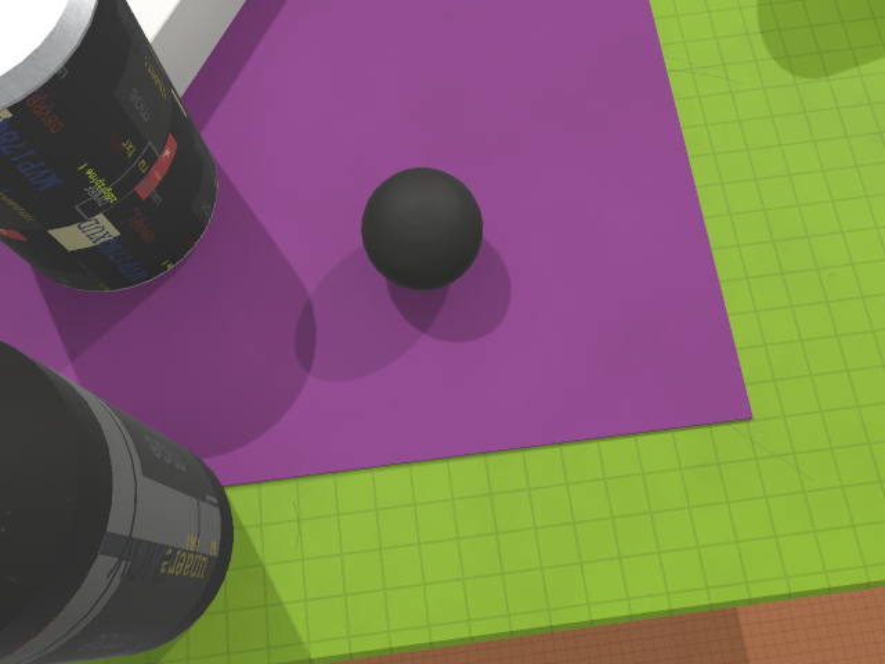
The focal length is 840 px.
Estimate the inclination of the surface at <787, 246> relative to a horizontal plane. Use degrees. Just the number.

0

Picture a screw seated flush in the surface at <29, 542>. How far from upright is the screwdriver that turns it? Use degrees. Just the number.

57

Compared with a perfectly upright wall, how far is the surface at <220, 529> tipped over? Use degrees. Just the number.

0

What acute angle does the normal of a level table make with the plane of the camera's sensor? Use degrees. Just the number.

71

